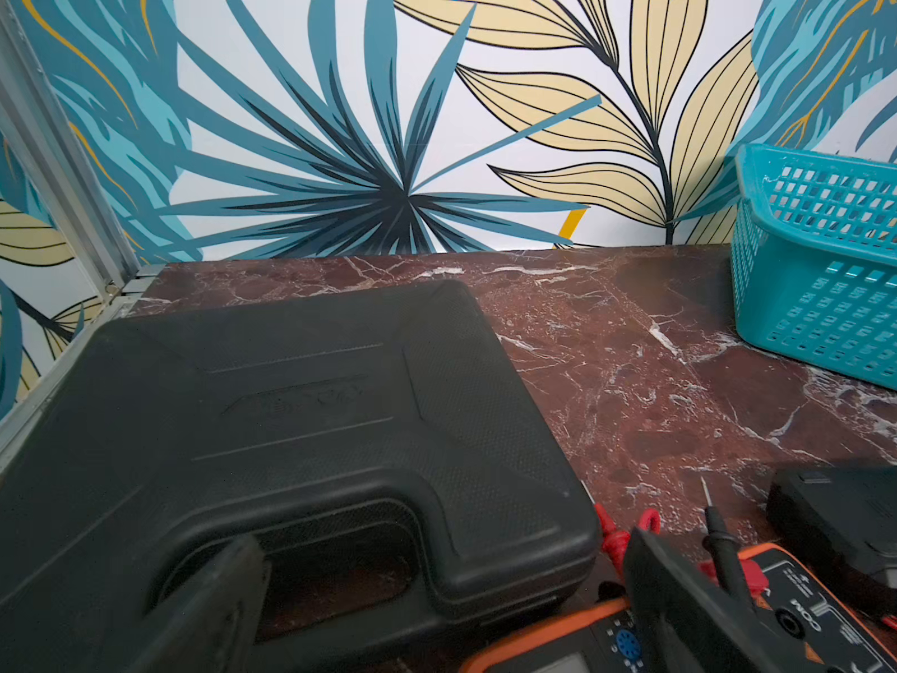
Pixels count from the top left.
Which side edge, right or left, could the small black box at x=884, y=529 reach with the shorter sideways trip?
right
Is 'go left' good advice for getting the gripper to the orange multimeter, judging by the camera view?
no
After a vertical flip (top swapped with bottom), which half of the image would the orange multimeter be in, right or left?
right
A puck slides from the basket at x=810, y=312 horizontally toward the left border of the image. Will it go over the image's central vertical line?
yes
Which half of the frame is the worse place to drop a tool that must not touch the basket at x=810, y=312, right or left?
right
